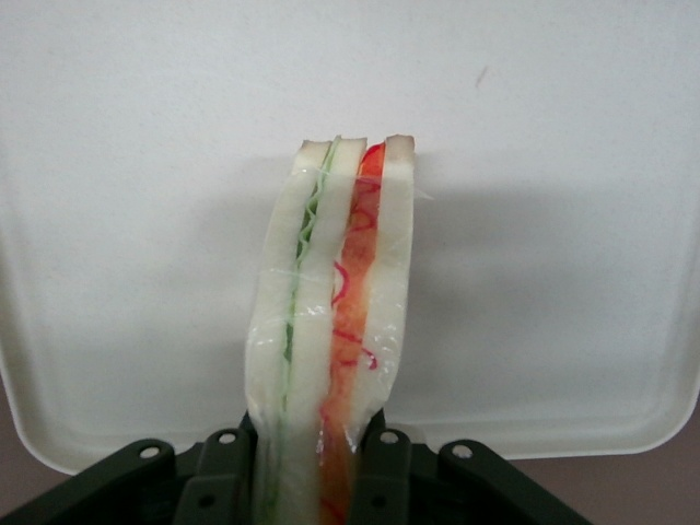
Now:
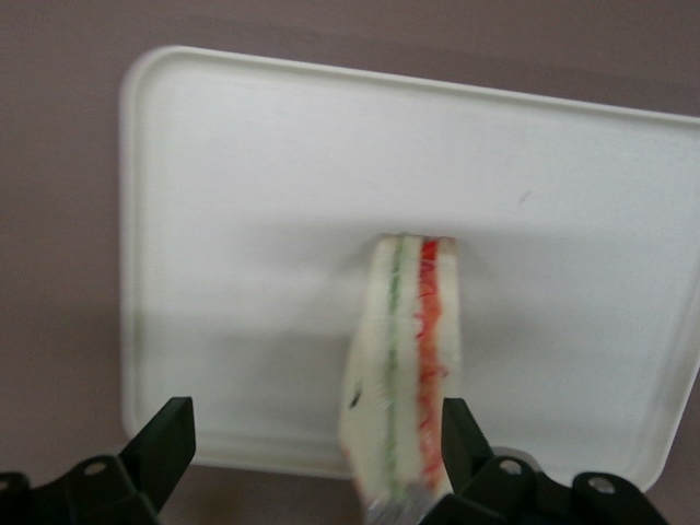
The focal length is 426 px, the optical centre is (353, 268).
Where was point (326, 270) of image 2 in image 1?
[238, 209]
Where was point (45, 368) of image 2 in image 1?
out of view
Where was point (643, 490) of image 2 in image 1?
[673, 433]
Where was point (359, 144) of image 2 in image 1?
[250, 30]
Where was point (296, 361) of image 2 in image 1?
[222, 332]
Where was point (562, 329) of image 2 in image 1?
[553, 248]
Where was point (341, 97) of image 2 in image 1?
out of view
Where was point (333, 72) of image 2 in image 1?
out of view
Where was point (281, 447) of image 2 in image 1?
hidden
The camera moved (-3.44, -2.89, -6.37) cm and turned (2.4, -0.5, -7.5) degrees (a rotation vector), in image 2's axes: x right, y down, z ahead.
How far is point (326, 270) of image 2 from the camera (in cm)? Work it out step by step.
In image 1: (238, 209)
Lens distortion: small
With the camera's turn undone = (238, 209) rotated by (-2.4, 0.5, 7.5) degrees = (250, 213)
Disparity in x = 250 − 326 = -76 px
Pixels from centre = 250 − 353 = -103 px
Depth = (focal length × move right − pixels from centre × move ahead) ÷ disparity = (426 × (-3.44) − (-103) × (-6.37)) ÷ (-76) = (-1465.44 − 656.11) ÷ (-76) = -2121.55 ÷ (-76) = 27.9 cm
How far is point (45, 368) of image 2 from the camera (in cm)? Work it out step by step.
In image 1: out of view, so can't triangulate
Estimated depth ≈ 29.1 cm
